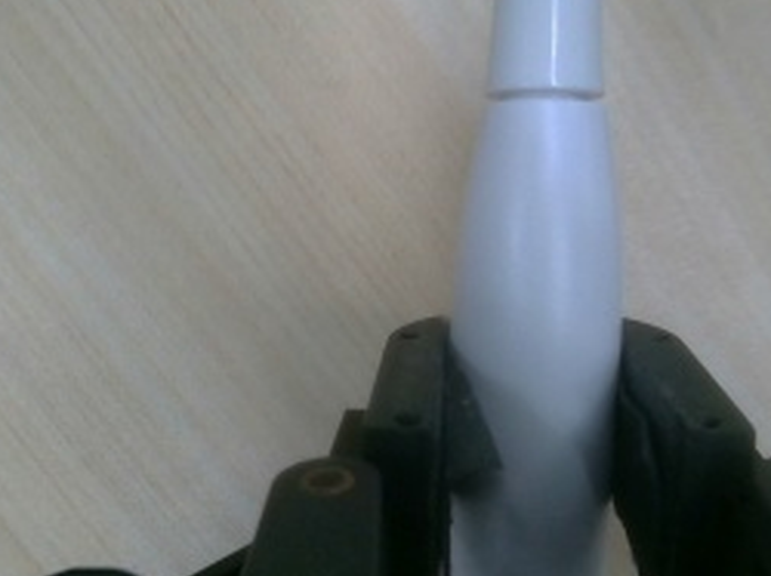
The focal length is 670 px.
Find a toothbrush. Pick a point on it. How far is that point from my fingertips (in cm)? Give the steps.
Where the fingertips would meet: at (517, 365), depth ≈ 11.2 cm
Toothbrush: at (538, 263), depth ≈ 8.2 cm
Ahead = object depth − fingertip depth = 8.2 − 11.2 = -3.0 cm
Right of the fingertips ≈ 0.0 cm
Down from the fingertips ≈ -1.4 cm
Straight-line distance = √(ahead² + right² + down²) = √((-3.0)² + 0.0² + (-1.4)²) = 3.3 cm
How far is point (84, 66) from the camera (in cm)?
12.0
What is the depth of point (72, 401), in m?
0.127
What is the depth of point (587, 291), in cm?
8.3
